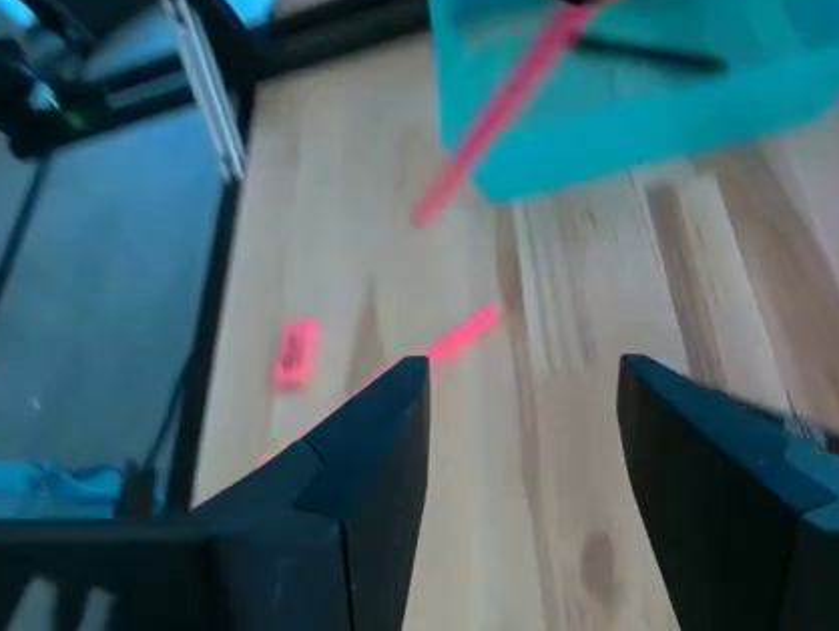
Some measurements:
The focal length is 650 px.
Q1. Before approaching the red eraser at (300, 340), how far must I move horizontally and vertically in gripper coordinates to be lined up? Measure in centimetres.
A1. left 12.9, down 14.6

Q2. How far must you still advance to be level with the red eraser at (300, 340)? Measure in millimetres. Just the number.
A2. 306

